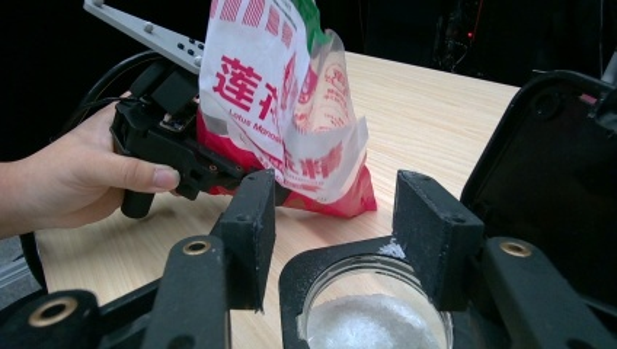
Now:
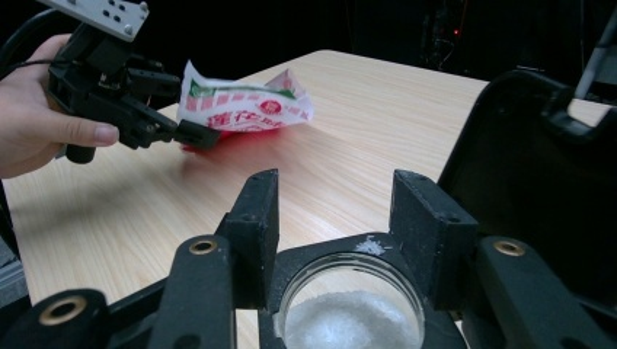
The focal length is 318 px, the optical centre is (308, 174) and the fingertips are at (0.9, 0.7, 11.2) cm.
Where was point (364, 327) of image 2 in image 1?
[386, 332]
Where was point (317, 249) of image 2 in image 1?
[340, 251]
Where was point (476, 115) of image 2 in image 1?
[510, 117]
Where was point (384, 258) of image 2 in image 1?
[407, 261]
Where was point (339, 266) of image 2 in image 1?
[361, 269]
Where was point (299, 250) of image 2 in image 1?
[320, 252]
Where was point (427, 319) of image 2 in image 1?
[455, 325]
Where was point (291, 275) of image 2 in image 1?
[314, 276]
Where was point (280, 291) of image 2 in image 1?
[302, 293]
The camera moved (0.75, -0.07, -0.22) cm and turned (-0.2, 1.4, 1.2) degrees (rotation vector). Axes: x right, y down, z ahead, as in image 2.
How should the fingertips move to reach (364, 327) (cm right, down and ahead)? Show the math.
Match in image 1: (386, 332)
Lens distortion: small
With the camera's turn undone = (386, 332) rotated by (0.2, -1.4, -1.2) degrees = (381, 328)
Disparity in x = 381 - 364 = 17 px
Pixels from centre = 381 - 308 = 73 px
Depth = (focal length * move right - pixels from centre * move ahead) / disparity = (318 * 0.75 - 73 * (-0.22)) / 17 = (238.5 - (-16.06)) / 17 = 254.56 / 17 = 15.0 cm
Right of the camera ~ 2.7 cm
Down from the camera ~ 7.3 cm
From the fingertips = (right, down, depth) - fingertips = (2.7, 7.3, 15.0) - (0.9, 0.7, 11.2) = (1.8, 6.6, 3.8) cm
Is that point where the fingertips would close? no
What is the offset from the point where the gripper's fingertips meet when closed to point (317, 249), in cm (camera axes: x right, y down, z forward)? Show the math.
Match in image 1: (340, 251)
Lens distortion: small
With the camera's turn undone = (340, 251) rotated by (0.2, -1.4, -1.2) degrees = (334, 249)
Disparity in x = 334 - 317 = 17 px
Pixels from centre = 334 - 308 = 26 px
Depth = (focal length * move right - pixels from centre * move ahead) / disparity = (318 * 0.75 - 26 * (-0.22)) / 17 = (238.5 - (-5.72)) / 17 = 244.22 / 17 = 14.4 cm
Right of the camera = (x - centre x) * depth / focal length = (317 - 308) * 14.4 / 318 = 0.4 cm
Down from the camera = (y - centre y) * depth / focal length = (249 - 174) * 14.4 / 318 = 3.4 cm
From the fingertips = (right, down, depth) - fingertips = (0.4, 3.4, 14.4) - (0.9, 0.7, 11.2) = (-0.5, 2.7, 3.2) cm
Is that point where the fingertips would close? no
